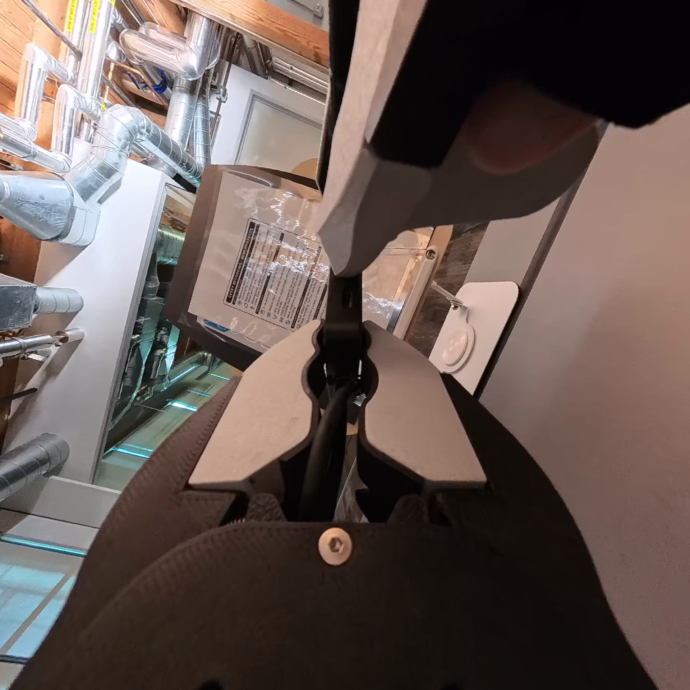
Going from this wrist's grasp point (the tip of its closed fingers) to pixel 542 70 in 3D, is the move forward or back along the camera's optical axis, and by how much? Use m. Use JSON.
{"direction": "back", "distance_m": 0.100}

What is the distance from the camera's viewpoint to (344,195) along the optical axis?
6.4cm

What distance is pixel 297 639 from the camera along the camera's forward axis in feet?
0.13

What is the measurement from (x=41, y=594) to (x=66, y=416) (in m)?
1.34

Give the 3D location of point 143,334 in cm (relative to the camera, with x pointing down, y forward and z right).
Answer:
(-11.9, 336.4, -234.1)

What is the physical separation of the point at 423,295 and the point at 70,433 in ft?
11.80

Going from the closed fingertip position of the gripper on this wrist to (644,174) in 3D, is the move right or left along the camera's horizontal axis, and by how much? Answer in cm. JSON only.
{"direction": "right", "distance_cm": 28.3}

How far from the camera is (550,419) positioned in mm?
281

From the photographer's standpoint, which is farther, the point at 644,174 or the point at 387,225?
the point at 644,174

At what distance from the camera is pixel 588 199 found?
1.071 feet

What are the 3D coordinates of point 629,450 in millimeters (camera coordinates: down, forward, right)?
(78, 213, 209)

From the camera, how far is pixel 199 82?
110.60 inches

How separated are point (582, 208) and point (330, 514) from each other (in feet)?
1.39

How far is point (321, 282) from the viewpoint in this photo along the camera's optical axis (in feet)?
1.29

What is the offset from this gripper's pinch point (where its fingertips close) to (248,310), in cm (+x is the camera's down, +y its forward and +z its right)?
(-4.1, 27.4, -13.8)

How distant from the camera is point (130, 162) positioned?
2298 millimetres

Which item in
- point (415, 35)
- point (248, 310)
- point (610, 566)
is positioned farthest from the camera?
point (248, 310)

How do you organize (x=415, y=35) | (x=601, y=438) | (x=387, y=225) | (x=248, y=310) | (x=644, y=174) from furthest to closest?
(x=248, y=310)
(x=644, y=174)
(x=601, y=438)
(x=387, y=225)
(x=415, y=35)

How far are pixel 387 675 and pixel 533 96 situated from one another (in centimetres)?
9.1

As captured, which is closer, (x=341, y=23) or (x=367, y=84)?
(x=367, y=84)

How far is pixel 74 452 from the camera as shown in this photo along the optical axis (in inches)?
106.44

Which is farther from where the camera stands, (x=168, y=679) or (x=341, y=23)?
(x=341, y=23)

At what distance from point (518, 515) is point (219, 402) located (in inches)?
3.06

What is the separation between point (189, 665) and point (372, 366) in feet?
0.25

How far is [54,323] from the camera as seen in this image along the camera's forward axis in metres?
2.46

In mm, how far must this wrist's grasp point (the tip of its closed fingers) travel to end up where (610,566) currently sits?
253

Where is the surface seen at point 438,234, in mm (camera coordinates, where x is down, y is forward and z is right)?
(-135, 353, 114)
